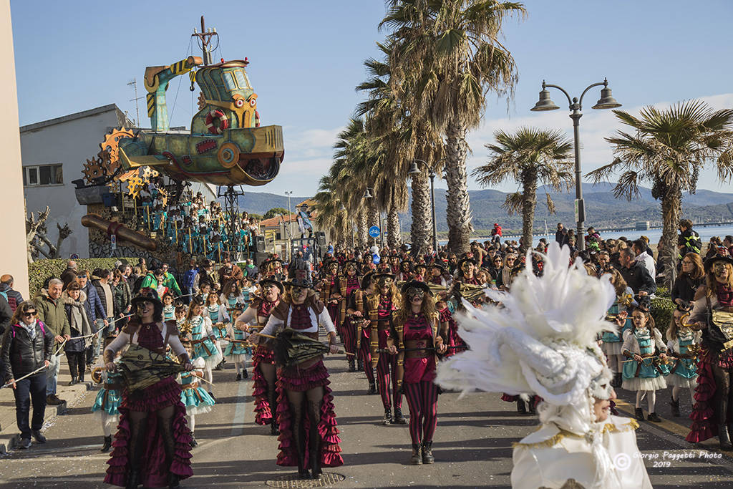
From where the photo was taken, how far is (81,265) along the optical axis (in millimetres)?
25906

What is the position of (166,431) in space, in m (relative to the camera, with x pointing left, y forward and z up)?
(1.96, 7.18, -1.83)

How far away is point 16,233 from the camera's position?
613 inches

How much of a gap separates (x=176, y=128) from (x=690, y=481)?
49.4 meters

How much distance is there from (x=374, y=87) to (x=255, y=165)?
8.27m

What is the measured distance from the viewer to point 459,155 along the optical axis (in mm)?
21500

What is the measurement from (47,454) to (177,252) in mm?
27231

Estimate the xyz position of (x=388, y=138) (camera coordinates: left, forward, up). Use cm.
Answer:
(-91, 3058, 443)

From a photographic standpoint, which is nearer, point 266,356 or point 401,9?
point 266,356

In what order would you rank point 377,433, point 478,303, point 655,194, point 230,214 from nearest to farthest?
point 377,433 → point 478,303 → point 655,194 → point 230,214

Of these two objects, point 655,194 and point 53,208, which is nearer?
point 655,194

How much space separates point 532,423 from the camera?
29.5 ft

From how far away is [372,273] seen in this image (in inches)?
448

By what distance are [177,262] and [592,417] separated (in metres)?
33.2

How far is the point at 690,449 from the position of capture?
731 centimetres

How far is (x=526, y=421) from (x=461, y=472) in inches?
90.8

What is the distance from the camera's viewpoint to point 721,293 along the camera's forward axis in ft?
24.2

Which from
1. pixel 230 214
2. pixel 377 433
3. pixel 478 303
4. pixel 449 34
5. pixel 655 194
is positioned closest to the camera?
pixel 377 433

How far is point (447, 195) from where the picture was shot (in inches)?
888

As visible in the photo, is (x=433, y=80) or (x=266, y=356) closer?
(x=266, y=356)

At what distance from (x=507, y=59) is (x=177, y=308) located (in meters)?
13.0

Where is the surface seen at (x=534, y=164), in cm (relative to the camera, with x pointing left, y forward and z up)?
(-616, 2686, 294)

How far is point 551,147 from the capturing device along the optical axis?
88.3ft
